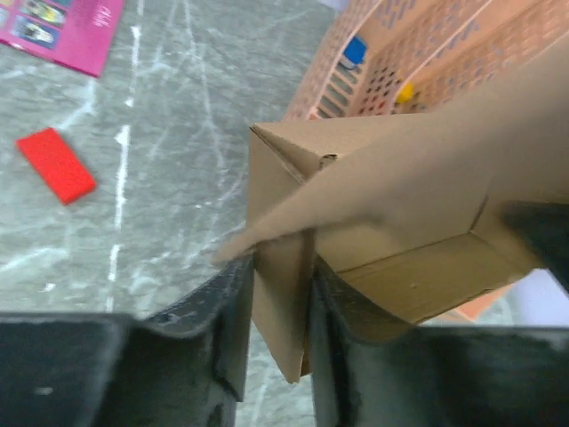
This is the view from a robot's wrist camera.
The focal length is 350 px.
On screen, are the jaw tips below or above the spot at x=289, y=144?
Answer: below
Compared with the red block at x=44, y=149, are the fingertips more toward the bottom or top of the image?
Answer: bottom
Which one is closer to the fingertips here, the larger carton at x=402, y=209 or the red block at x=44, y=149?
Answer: the larger carton
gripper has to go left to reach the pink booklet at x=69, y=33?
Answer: yep
